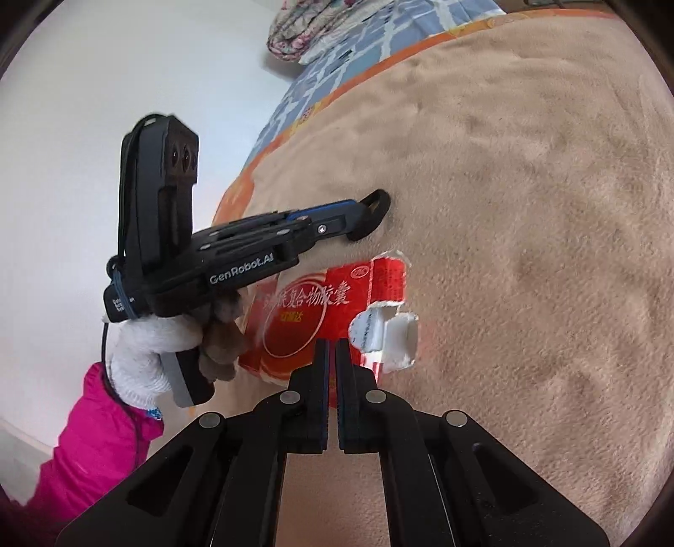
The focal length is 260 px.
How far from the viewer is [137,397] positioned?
164 millimetres

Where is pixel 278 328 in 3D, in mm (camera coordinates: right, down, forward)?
(-36, 34, 174)

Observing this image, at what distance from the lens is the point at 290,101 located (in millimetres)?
743

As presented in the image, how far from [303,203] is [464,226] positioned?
177mm

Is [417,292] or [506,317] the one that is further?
[417,292]

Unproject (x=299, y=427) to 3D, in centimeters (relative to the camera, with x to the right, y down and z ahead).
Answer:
(-1.0, 4.5, 7.0)

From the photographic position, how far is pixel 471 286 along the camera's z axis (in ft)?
0.353

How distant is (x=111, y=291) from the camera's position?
107 millimetres

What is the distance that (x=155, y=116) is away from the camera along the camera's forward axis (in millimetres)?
87

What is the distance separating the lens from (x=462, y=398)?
93mm

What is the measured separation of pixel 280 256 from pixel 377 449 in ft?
0.307

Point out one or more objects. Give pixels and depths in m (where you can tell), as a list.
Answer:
- pink sleeve (97, 432)
- torn red cardboard medicine box (320, 312): 0.150 m

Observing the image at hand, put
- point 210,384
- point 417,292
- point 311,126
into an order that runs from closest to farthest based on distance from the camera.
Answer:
point 417,292, point 210,384, point 311,126

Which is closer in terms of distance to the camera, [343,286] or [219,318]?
[343,286]

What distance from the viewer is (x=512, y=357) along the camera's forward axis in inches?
3.28

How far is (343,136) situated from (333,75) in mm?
458

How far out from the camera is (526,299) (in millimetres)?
85

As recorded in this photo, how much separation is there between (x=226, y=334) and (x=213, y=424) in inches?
4.25
